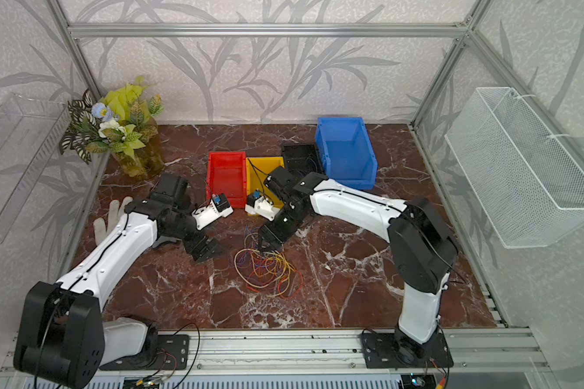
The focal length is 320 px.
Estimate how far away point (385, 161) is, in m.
1.123
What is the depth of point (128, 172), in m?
1.055
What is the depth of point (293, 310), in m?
0.811
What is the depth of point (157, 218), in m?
0.589
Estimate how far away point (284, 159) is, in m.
1.022
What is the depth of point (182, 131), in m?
1.215
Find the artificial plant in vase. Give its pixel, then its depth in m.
(120, 123), 0.914 m
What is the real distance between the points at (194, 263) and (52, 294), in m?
0.498
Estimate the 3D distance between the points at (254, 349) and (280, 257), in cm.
22.3
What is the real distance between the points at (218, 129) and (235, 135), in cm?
7.1
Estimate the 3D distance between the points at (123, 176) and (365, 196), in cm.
80.9
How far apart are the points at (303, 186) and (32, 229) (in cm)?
71.7
